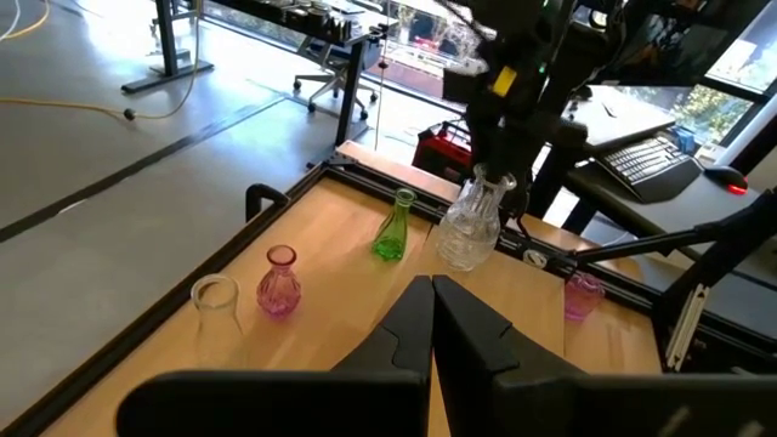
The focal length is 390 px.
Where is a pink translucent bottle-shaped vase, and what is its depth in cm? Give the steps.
Pixel: (279, 290)
Edges: (260, 282), (298, 282)
Size in the image = 298 - 260 = 38 px
Real size ≈ 5.0 cm
Depth = focal length · real size / size in the image = 390 · 5.0 / 38 = 51.3 cm
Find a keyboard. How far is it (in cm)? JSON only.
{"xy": [648, 165], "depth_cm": 106.1}
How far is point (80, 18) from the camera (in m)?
3.13
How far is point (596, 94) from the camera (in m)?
1.27
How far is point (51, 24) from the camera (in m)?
2.95
